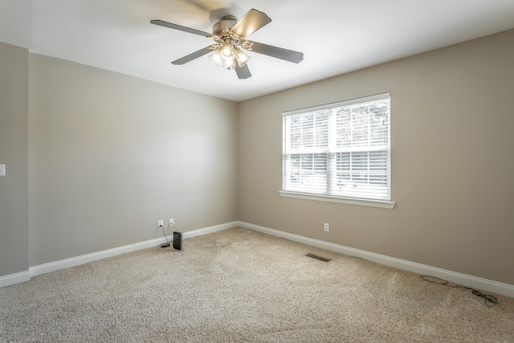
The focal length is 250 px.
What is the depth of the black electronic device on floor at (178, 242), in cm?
356.8
